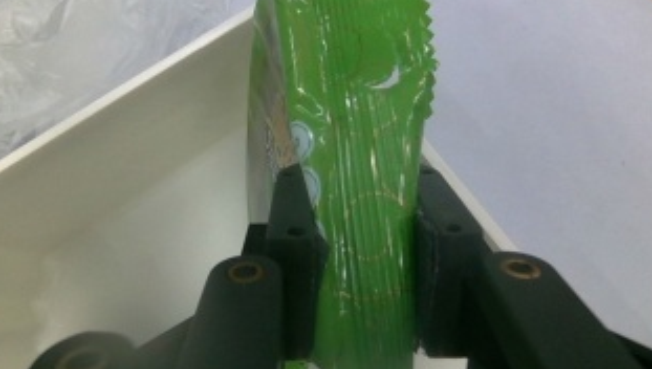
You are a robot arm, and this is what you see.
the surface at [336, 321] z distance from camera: 8.7cm
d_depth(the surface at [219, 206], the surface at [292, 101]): 14.8cm
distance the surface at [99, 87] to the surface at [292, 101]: 13.3cm
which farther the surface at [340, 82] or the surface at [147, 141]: the surface at [147, 141]
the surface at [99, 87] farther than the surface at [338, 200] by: 9.9cm
